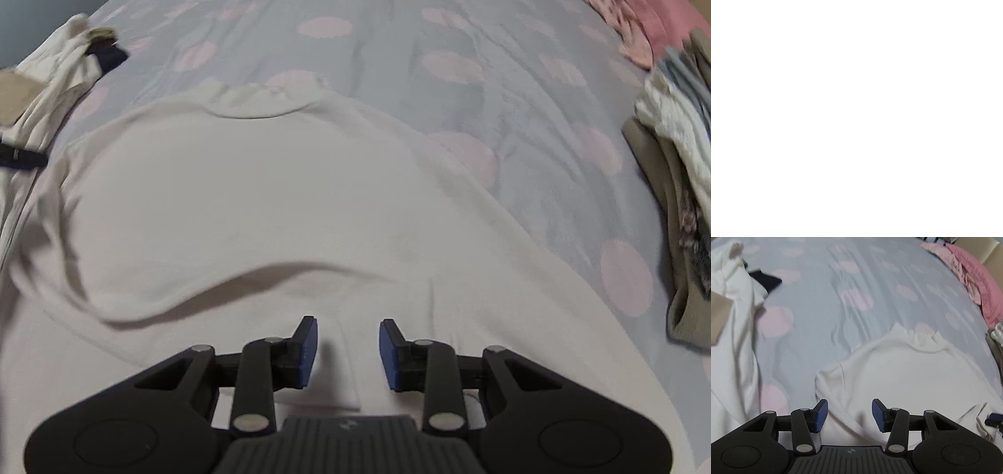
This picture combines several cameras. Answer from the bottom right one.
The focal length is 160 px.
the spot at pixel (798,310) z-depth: 25.1 cm
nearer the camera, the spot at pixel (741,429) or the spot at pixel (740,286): the spot at pixel (741,429)
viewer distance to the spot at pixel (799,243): 39.8 cm
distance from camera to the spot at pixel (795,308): 25.2 cm
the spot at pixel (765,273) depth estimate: 28.4 cm
